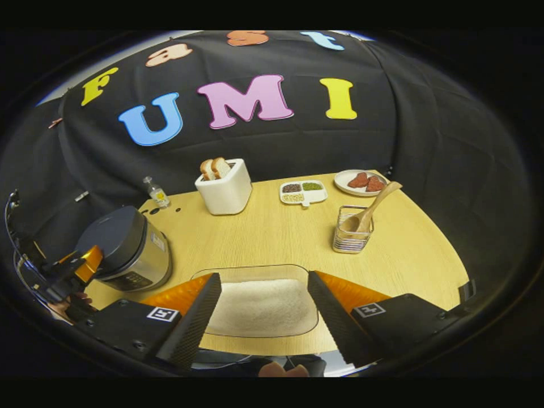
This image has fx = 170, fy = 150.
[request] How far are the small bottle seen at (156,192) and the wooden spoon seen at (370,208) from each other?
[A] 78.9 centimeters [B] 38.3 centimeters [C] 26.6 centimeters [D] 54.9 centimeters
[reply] A
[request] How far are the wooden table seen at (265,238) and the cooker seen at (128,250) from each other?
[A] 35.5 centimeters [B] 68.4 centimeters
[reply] A
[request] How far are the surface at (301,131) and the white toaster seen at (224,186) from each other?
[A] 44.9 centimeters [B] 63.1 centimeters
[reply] A
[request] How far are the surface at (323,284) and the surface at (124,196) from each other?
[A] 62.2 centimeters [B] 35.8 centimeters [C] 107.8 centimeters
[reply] C
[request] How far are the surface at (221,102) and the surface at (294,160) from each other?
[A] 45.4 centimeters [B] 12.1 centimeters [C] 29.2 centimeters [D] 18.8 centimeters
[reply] A
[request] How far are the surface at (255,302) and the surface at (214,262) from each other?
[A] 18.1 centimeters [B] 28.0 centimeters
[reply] A
